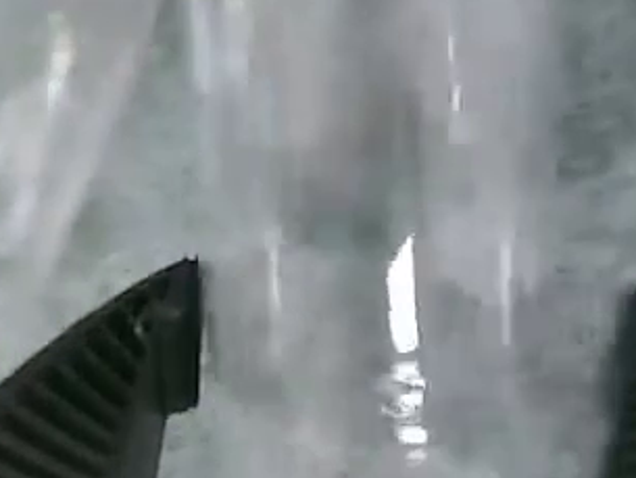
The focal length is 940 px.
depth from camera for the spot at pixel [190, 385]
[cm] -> 12.5 centimetres.
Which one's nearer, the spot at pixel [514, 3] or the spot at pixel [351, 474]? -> The spot at pixel [514, 3].
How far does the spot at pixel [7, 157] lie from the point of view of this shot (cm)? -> 13.8 centimetres.
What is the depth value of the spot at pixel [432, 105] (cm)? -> 13.0 centimetres.
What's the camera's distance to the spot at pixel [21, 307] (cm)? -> 14.8 centimetres.
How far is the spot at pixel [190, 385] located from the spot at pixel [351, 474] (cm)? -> 4.4 centimetres.
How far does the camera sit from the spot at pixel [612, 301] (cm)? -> 14.5 centimetres.
